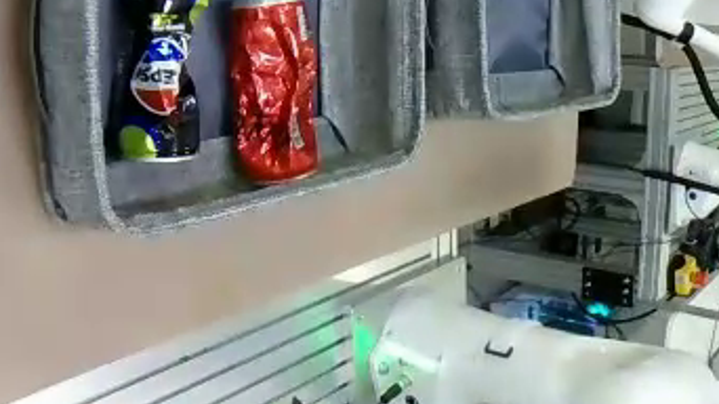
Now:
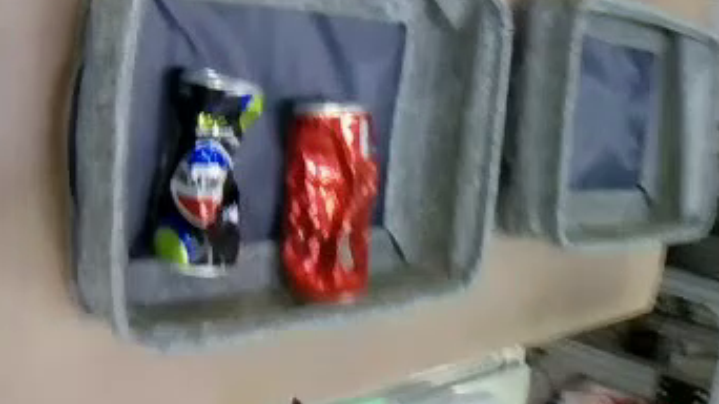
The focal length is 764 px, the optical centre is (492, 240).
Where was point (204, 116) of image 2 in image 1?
[157, 15]
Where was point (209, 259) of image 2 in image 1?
[173, 150]
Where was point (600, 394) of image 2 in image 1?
[527, 301]
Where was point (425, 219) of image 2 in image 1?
[361, 104]
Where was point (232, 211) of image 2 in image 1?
[190, 101]
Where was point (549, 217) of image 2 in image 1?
[475, 91]
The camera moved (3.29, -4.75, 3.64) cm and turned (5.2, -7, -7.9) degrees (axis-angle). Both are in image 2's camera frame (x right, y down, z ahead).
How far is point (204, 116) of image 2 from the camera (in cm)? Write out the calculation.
In image 1: (157, 15)
Lens distortion: too large to triangulate
Depth ~ 40.2 cm
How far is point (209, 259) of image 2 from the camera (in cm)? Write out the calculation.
In image 1: (173, 150)
Lens distortion: too large to triangulate
Depth ~ 42.6 cm
